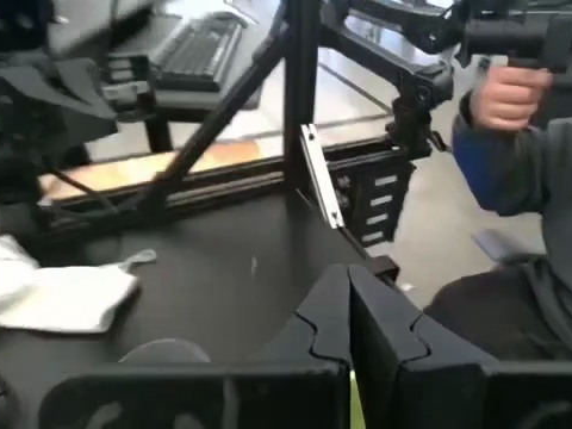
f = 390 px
How far away does the spot at pixel (228, 237) sit from the point where this was shot in mm? Answer in JSON. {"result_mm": 538}
How far away does the spot at pixel (23, 194) sit from the point where this was shot in mm? Answer in JSON. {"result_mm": 467}
How far away does the spot at pixel (234, 113) sit from the point where this was shot in mm? Answer in JSON. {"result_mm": 546}
How far away does the spot at pixel (175, 335) sit from the point where this was shot in mm? Answer in JSON. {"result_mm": 412}
